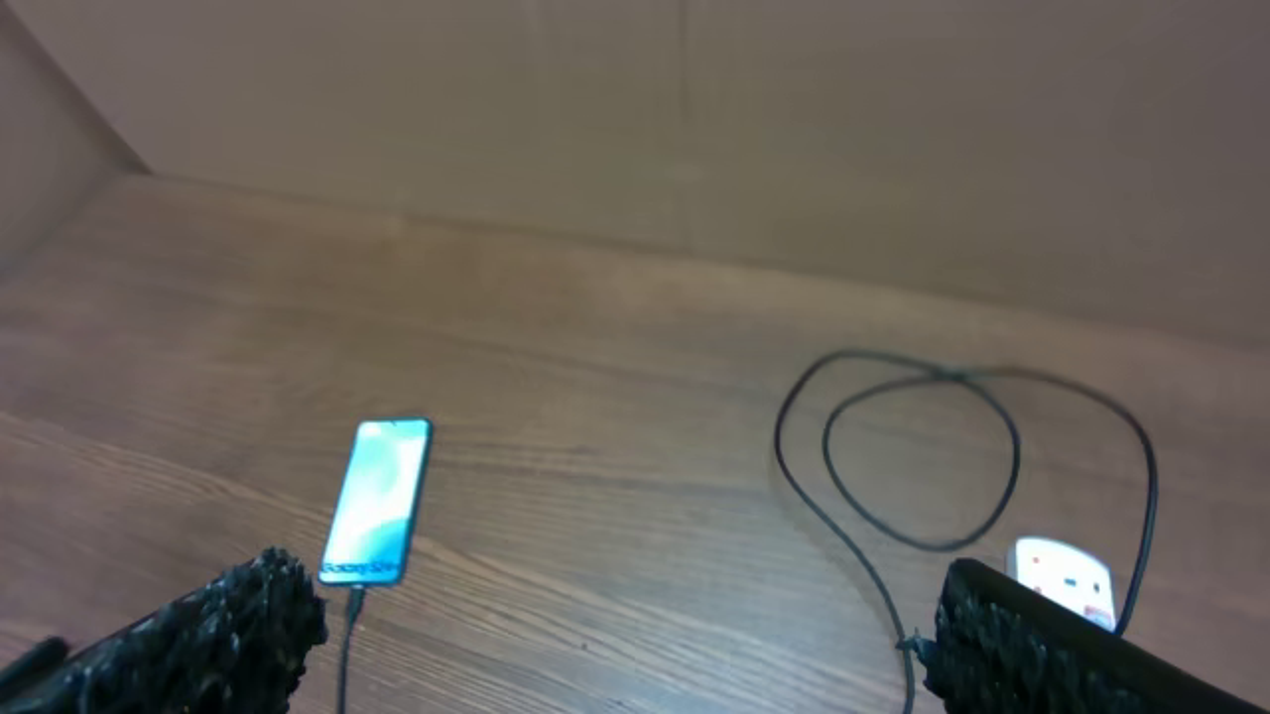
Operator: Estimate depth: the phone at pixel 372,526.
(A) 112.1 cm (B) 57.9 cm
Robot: B
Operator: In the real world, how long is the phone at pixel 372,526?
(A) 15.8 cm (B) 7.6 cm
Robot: A
